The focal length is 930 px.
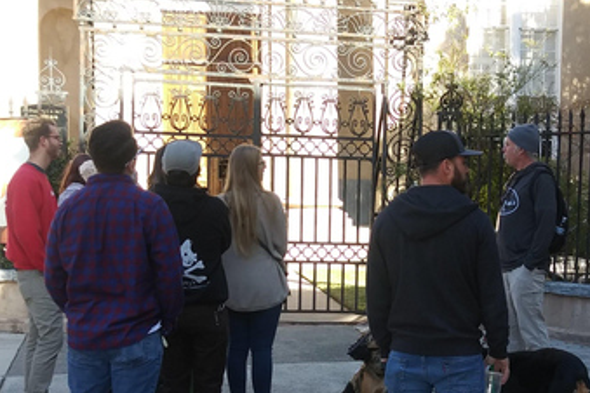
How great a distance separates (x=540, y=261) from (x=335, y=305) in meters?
5.83

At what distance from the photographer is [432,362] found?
390 centimetres

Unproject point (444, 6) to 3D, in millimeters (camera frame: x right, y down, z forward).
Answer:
(2705, -3418, 16863)

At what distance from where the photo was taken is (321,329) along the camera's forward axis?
10.3m

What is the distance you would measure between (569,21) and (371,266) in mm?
17813

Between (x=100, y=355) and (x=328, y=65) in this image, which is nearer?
(x=100, y=355)

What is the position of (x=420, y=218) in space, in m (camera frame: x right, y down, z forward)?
(0.53, 0.09, 3.93)

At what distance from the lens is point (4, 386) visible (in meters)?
7.75

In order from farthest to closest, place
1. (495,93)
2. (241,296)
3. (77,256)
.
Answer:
(495,93) > (241,296) > (77,256)

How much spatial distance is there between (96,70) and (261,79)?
2791mm

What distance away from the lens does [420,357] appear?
12.9 ft

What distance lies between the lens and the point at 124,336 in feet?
13.8

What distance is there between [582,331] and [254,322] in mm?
4357

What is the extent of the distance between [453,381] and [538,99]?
14546mm

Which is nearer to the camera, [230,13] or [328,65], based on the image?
[230,13]

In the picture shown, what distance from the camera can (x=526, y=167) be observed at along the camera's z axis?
6.18 m

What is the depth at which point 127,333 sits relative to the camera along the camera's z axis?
421 cm

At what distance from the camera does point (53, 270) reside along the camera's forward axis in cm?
437

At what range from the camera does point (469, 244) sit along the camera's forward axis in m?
3.89

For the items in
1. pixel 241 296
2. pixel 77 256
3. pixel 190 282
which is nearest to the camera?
pixel 77 256

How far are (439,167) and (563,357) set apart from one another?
1740mm

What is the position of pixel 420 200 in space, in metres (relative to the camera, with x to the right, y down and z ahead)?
(0.54, 0.02, 3.96)
